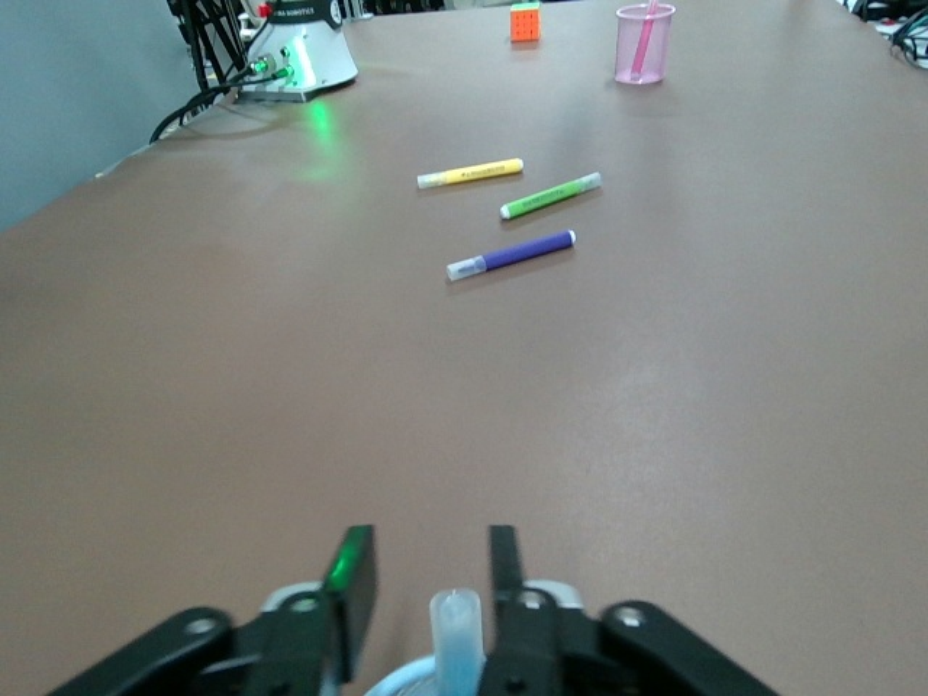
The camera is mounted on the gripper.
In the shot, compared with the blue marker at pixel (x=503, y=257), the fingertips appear lower.
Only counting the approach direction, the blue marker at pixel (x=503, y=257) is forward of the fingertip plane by 0.386 metres.
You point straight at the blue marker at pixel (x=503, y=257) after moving 0.049 metres right and 0.104 metres up.
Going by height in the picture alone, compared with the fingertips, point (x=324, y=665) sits lower.
